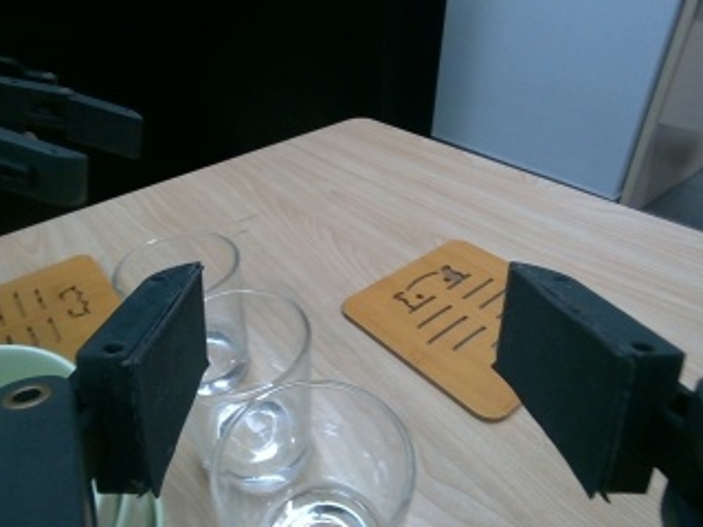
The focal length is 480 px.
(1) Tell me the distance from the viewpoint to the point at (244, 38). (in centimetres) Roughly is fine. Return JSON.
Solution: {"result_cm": 123}
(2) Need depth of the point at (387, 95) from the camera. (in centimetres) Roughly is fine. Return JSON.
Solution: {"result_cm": 159}
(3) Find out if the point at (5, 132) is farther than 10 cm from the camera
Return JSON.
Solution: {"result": true}
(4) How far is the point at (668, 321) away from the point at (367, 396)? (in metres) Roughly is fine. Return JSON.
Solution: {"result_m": 0.26}
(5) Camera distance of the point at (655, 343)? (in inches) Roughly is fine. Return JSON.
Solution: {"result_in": 3}
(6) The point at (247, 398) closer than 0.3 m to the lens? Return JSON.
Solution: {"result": true}
